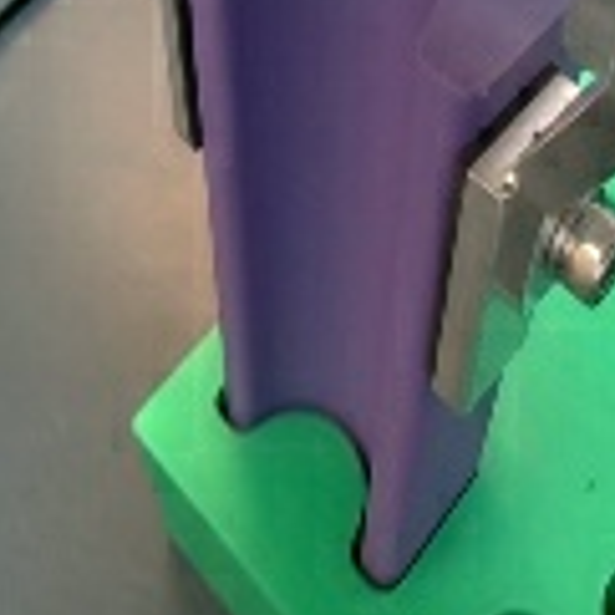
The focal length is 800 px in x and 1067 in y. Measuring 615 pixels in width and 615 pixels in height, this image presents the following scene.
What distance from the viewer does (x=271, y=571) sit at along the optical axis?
18.4 centimetres

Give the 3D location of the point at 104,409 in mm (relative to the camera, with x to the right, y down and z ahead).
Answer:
(-69, 26, 268)

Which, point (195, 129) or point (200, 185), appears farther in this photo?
point (200, 185)

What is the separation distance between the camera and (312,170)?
0.494 feet

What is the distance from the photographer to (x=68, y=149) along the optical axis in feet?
1.072

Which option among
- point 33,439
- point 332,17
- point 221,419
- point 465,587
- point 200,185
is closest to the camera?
point 332,17

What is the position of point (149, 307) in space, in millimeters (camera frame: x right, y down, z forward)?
(-57, 0, 287)

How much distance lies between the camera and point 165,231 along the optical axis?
0.303 meters

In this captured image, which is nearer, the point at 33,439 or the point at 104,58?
the point at 33,439

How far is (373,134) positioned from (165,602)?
14.1 centimetres

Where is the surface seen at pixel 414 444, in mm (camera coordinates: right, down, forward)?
(20, 20, 150)

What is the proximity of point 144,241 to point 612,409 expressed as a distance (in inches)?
6.93

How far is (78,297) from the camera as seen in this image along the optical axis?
291 mm

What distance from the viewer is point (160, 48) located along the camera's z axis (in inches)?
13.88

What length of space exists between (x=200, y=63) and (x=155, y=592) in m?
0.137

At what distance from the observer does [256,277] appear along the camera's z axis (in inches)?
6.71

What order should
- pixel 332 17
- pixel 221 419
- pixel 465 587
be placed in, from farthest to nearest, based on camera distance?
pixel 221 419 → pixel 465 587 → pixel 332 17

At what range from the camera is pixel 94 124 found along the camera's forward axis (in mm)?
333

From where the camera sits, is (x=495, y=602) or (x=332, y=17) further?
(x=495, y=602)

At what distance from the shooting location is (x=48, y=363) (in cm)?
27.8

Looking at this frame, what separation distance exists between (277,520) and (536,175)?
10.5cm

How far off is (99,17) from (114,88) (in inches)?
1.55

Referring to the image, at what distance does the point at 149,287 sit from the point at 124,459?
0.054m
